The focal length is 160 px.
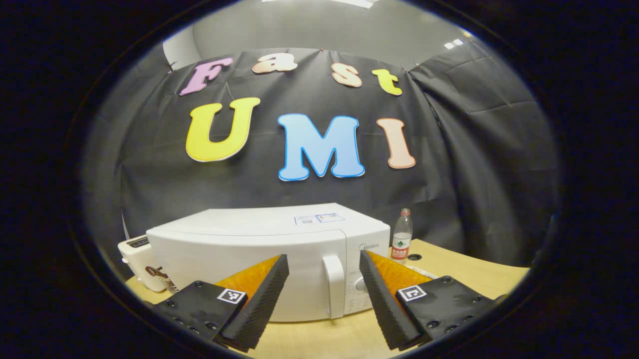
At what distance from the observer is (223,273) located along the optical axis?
166 mm

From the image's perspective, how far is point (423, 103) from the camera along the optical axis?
2.852 ft

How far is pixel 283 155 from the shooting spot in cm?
62.5

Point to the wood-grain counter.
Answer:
[324, 339]

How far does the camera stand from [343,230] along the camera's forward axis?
22.5 centimetres

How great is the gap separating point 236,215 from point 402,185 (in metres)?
0.725

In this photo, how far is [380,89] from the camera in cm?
83.4

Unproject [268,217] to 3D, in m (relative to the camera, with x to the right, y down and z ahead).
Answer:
(-0.113, 0.089, 0.329)

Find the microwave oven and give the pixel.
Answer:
[259,259]

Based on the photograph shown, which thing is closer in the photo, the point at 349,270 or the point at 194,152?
the point at 349,270

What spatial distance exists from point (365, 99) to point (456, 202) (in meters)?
0.917

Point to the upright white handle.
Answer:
(334,286)

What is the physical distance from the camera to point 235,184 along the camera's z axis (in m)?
0.560

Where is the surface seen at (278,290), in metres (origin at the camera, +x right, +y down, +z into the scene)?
(-0.035, 0.101, 0.099)

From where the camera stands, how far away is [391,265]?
10.5cm

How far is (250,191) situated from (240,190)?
0.041m

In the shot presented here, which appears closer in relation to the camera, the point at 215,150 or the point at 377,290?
the point at 377,290

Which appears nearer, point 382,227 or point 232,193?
point 382,227

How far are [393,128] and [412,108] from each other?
341 millimetres

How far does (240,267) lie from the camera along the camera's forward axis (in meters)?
0.173
